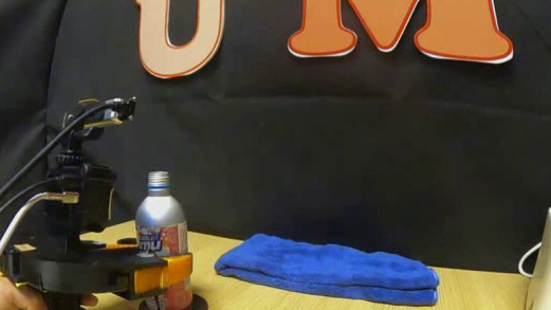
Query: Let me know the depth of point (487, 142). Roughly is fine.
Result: I'd say 45 cm.
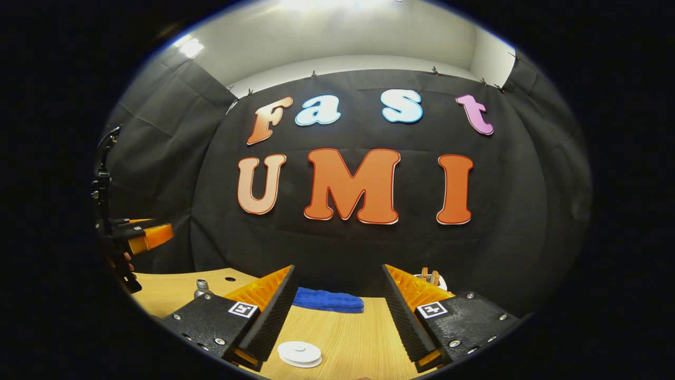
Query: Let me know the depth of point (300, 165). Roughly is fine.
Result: I'd say 69 cm.
